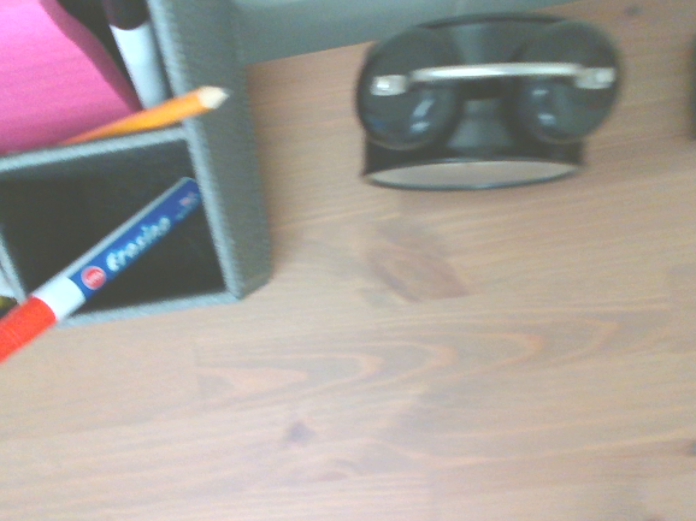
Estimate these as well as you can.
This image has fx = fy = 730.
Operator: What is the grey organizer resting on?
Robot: A wooden surface.
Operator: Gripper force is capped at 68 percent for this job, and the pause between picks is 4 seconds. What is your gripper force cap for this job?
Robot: My gripper force is capped at 68 percent.
Operator: Estimate, in the real 3D scene, the distance from the yellow pencil at (x=151, y=117) to the spot at pixel (x=317, y=312). (in cm) Round it.
Robot: About 15cm
Operator: Please tell me the depth of the spot at pixel (x=613, y=402) as seen from the camera. (in cm) Round it.
Robot: About 38cm
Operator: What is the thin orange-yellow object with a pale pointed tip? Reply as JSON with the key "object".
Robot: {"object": "pencil"}
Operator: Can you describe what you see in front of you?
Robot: I see a wood-grain surface with a grey compartment organizer at the upper left, holding writing tools and something bright pink. To its right is a glossy black object with two rounded parts joined by a metal bar. The lower part of the surface is mostly clear.
